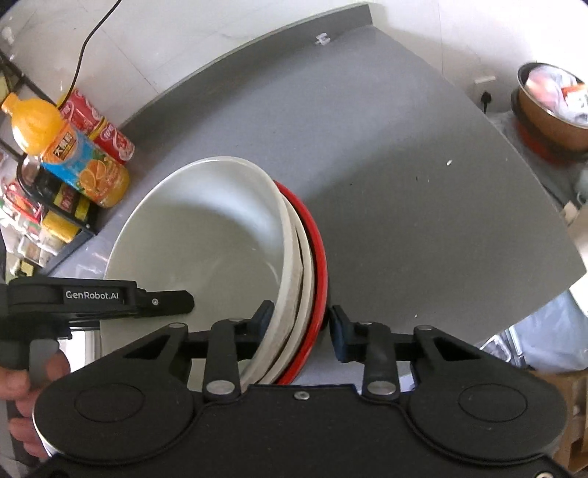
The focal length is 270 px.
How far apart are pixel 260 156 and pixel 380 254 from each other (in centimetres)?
16.6

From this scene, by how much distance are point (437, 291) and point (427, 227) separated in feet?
0.158

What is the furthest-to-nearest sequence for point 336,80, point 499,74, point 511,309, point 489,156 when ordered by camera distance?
point 499,74
point 336,80
point 489,156
point 511,309

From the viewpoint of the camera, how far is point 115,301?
13.9 cm

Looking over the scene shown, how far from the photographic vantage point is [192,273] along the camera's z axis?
197 millimetres

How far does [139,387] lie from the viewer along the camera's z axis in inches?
1.99

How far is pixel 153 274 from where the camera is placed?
0.187m

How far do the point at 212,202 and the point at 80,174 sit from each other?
0.972 feet

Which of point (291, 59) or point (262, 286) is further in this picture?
point (291, 59)

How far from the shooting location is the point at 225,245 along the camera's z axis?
0.647 ft

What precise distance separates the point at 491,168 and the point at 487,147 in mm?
25

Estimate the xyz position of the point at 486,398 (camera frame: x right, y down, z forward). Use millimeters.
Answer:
(44, 36, 46)

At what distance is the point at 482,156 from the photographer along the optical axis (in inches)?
7.49

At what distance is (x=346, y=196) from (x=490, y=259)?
0.125 metres

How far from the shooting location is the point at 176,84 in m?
0.378

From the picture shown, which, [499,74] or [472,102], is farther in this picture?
[499,74]

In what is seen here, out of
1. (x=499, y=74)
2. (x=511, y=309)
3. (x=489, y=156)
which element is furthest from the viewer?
(x=499, y=74)

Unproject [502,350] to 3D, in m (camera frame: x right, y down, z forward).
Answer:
(0.471, 0.245, 0.479)

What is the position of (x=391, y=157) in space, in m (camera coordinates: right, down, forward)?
(0.079, -0.077, 0.220)

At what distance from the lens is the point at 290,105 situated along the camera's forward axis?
0.298 metres

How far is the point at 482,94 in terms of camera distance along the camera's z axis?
0.507 metres

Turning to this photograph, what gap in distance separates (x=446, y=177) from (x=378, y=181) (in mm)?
58

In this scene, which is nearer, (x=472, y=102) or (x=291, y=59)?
(x=472, y=102)
